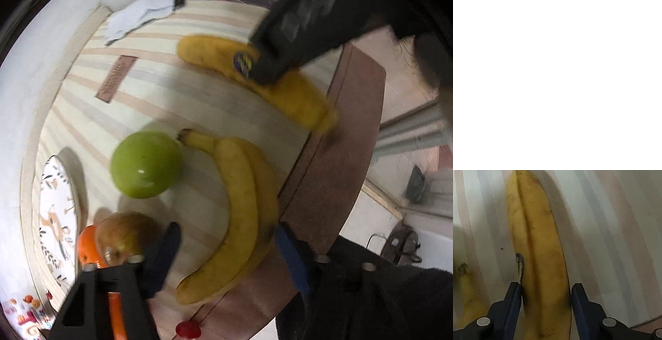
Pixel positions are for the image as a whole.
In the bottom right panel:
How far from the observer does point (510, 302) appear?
3.76 inches

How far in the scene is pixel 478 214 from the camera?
0.525ft

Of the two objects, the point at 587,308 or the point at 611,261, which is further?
the point at 611,261

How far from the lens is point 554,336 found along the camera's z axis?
0.11 metres

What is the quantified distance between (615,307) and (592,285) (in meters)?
0.03

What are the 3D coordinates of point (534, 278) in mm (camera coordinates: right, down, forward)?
(-15, 16, 118)

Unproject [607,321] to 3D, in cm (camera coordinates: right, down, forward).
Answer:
(2.5, 3.2, 8.1)

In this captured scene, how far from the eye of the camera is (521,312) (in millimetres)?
142

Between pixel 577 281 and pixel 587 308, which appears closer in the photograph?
pixel 587 308

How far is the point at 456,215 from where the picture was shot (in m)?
0.17

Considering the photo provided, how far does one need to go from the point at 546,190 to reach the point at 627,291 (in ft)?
0.34

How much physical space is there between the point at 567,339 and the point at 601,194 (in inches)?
4.39

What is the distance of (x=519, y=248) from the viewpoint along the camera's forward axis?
0.411 feet

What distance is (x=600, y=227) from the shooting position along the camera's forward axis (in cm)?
13.2

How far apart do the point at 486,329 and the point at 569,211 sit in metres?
0.10

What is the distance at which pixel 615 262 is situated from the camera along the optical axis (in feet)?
0.42

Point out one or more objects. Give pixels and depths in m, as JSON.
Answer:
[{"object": "long straight yellow banana", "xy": [538, 254], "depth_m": 0.121}]

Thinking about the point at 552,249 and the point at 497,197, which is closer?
the point at 552,249
